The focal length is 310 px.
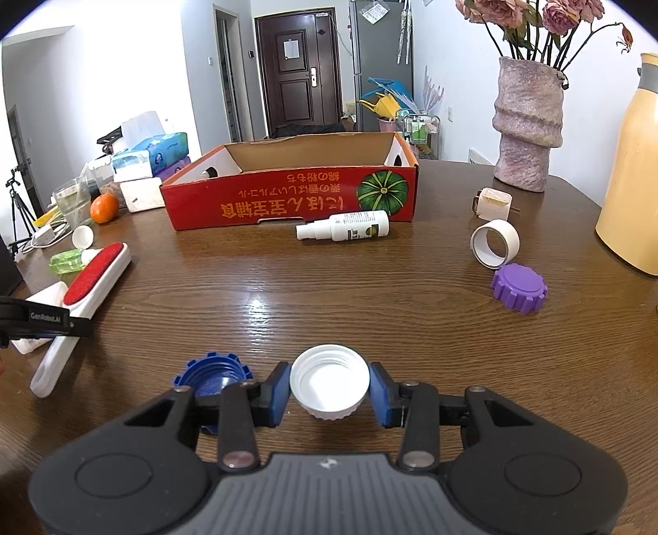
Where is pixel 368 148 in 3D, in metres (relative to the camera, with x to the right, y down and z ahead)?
(0.068, -0.267, 0.503)

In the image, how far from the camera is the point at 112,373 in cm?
20.5

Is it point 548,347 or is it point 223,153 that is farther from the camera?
point 223,153

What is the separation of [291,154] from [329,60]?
435.4 cm

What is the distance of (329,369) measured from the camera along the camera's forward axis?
0.145 metres

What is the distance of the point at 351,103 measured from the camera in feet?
12.739

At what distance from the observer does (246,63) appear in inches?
123.64

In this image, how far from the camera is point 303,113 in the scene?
159.80 inches

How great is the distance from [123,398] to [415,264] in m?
0.283

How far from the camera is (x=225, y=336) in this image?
0.233 meters

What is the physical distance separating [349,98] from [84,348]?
15.542ft

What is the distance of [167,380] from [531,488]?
0.228 metres

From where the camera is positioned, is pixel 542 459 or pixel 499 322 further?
pixel 499 322

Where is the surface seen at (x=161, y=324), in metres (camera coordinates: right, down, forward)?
(-0.154, 0.025, 0.248)

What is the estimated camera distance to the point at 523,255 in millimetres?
293

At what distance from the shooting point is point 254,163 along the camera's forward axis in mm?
542

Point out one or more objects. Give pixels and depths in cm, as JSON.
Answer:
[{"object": "red cardboard box", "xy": [296, 194], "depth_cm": 34.4}, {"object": "pink vase", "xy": [529, 132], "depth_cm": 37.2}, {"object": "blue cap", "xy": [214, 377], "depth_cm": 19.2}, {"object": "white spray bottle", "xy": [350, 226], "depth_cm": 31.1}, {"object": "tape roll", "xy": [494, 249], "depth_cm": 30.0}, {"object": "purple cap", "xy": [519, 288], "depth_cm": 22.6}]

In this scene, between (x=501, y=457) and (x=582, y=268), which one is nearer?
(x=501, y=457)
